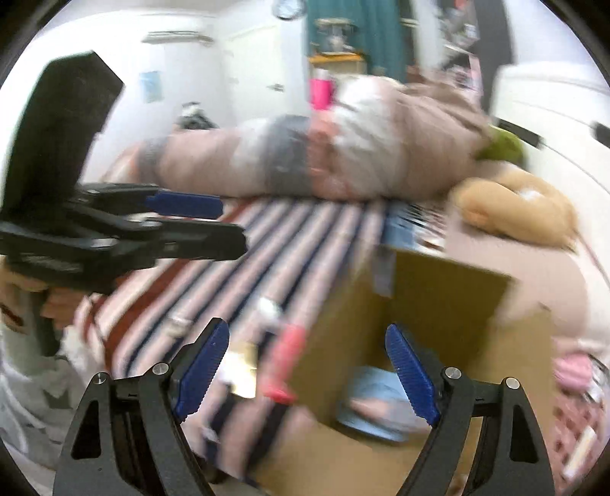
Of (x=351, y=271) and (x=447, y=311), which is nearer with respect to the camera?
(x=447, y=311)

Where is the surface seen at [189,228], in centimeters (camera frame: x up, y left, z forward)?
(1.8, 6.3, 11.8)

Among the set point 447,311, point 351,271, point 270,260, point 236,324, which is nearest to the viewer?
point 447,311

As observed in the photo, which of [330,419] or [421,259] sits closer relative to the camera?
[421,259]

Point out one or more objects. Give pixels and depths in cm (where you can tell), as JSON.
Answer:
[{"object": "cardboard box", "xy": [450, 290], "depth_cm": 18.4}, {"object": "striped bed", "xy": [267, 244], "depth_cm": 54.0}, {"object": "pink tube", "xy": [285, 366]}]

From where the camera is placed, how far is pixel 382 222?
56.4 cm

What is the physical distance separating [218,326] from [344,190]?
59.0cm

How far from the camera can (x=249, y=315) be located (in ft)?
1.258

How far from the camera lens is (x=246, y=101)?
276.1 cm

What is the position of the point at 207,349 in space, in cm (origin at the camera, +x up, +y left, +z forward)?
(-3.7, 4.0, 8.7)

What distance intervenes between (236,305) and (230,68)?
11.927ft

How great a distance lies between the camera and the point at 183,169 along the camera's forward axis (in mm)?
677

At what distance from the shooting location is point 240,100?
109.05 inches

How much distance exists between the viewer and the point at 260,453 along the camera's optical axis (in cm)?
21.0

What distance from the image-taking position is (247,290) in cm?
42.9

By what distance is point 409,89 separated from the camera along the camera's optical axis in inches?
21.23

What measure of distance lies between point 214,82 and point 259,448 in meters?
3.640

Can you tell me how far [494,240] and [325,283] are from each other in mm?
337
